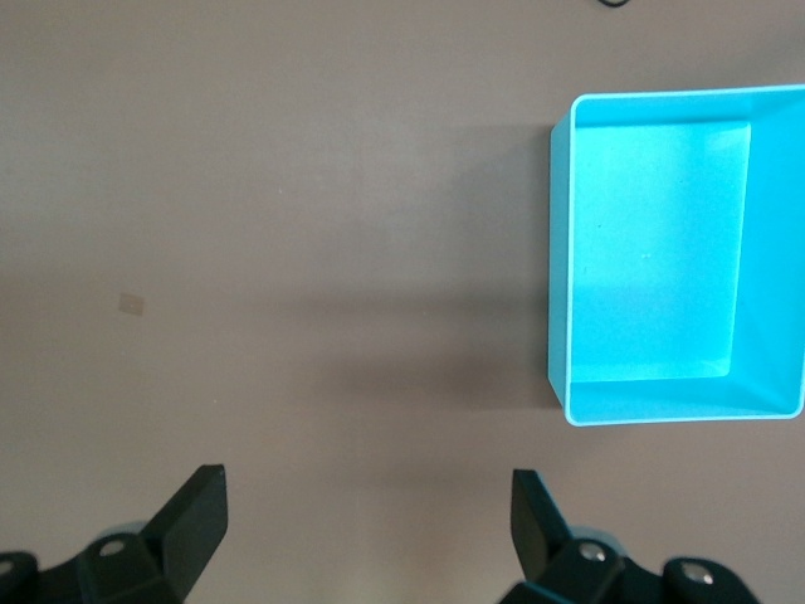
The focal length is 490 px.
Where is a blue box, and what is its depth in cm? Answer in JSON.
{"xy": [677, 302], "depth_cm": 57.2}
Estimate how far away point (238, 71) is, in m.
0.535
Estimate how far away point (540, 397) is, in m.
0.596
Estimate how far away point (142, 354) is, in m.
0.595
